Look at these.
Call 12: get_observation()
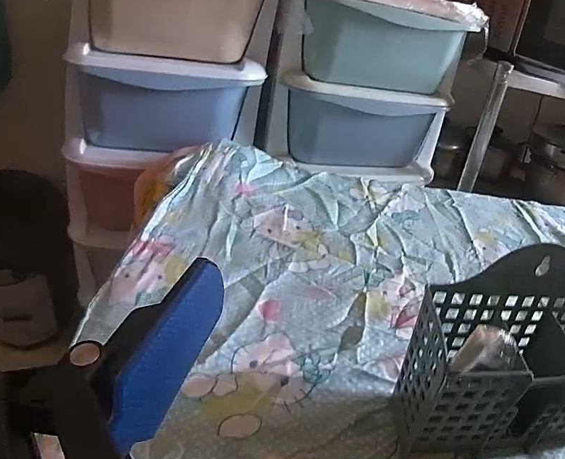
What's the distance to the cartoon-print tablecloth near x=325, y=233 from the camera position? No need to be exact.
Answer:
Close to 21 in.
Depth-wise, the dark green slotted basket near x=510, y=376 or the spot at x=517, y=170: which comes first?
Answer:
Pretty sure it's the dark green slotted basket near x=510, y=376.
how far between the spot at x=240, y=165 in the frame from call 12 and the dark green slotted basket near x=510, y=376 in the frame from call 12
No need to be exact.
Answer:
I'd say 18 in.
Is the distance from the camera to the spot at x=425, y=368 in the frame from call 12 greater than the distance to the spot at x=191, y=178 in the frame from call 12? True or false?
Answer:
False
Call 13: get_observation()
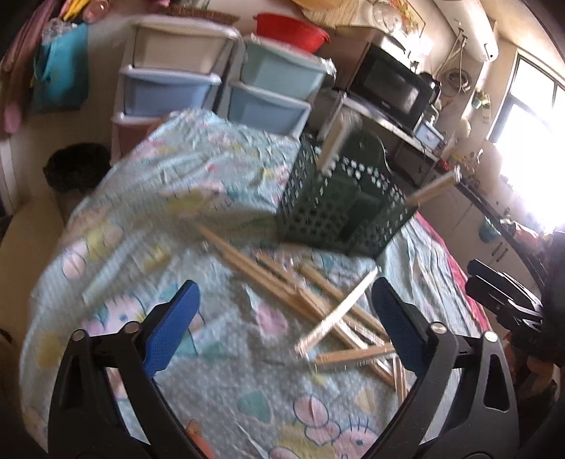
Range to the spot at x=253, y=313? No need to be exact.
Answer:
7 in or so.
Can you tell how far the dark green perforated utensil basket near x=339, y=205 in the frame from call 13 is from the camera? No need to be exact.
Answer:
It's 10 in away.
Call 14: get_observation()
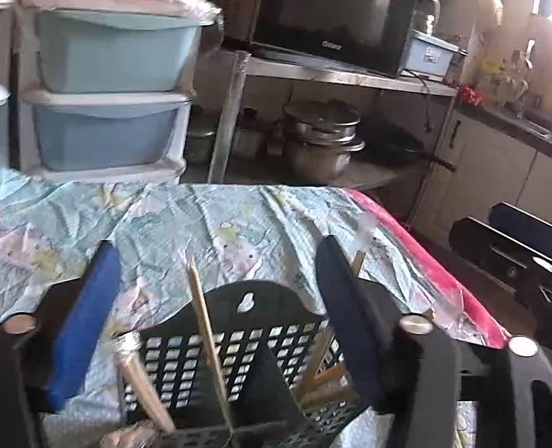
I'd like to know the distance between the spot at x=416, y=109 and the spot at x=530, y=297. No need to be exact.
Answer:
Approximately 66 in.
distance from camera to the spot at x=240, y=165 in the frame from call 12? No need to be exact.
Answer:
Close to 24 in.
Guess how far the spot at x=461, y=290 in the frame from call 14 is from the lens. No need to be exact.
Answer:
It's about 23 in away.
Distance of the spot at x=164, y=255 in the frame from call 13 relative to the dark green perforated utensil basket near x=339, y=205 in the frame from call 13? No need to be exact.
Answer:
Best guess: 8 in.
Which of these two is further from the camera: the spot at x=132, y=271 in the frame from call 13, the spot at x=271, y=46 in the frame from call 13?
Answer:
My answer is the spot at x=271, y=46 in the frame from call 13.
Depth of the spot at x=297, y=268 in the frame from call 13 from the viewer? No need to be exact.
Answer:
About 10 in from the camera.
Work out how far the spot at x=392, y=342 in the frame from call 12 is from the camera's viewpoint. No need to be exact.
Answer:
I'd say 15 in.
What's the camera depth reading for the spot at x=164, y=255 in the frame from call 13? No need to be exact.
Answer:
It's about 8 in away.
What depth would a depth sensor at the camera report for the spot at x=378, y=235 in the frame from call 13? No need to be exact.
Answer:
12 in.
